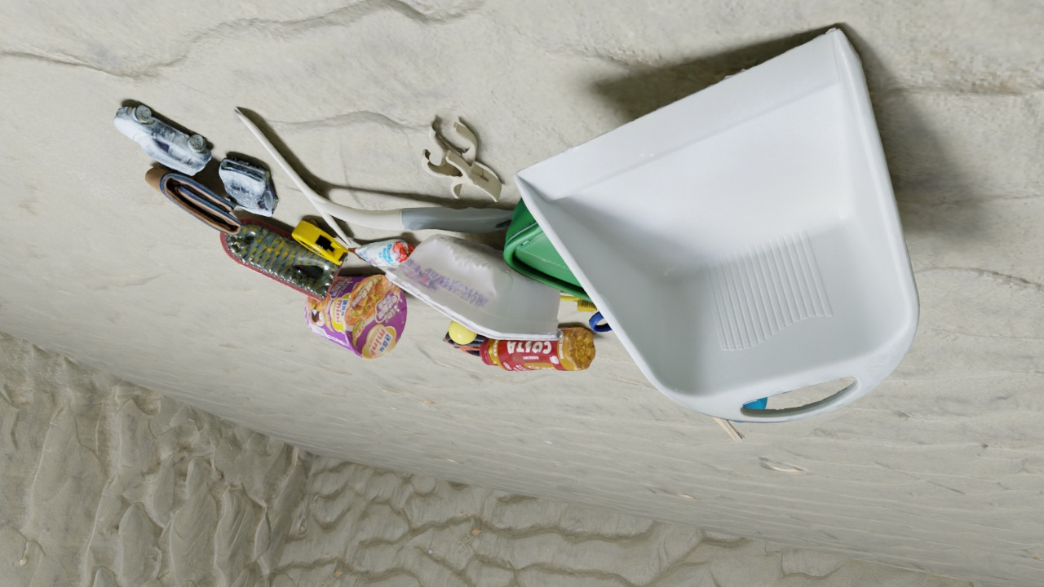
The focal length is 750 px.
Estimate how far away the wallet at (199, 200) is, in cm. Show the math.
Edges: (148, 169), (240, 229)
Real span across the line of sight ≈ 11.8 cm
Span in pixels = √((240 - 148)² + (229 - 169)²) = 110 px
Depth = focal length × real span / span in pixels = 750 × 11.8 / 110 = 80.5 cm
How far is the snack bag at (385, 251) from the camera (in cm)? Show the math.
Edges: (357, 256), (415, 246)
Real span across the line of sight ≈ 6.7 cm
Span in pixels = √((415 - 357)² + (256 - 246)²) = 59 px
Depth = focal length × real span / span in pixels = 750 × 6.7 / 59 = 85.2 cm
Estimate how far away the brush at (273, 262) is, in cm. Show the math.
Edges: (221, 233), (332, 285)
Real span across the line of sight ≈ 14.9 cm
Span in pixels = √((332 - 221)² + (285 - 233)²) = 123 px
Depth = focal length × real span / span in pixels = 750 × 14.9 / 123 = 90.9 cm
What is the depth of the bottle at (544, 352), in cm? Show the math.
Edges: (478, 350), (595, 348)
Real span across the line of sight ≈ 15.8 cm
Span in pixels = √((595 - 478)² + (350 - 348)²) = 117 px
Depth = focal length × real span / span in pixels = 750 × 15.8 / 117 = 101.3 cm
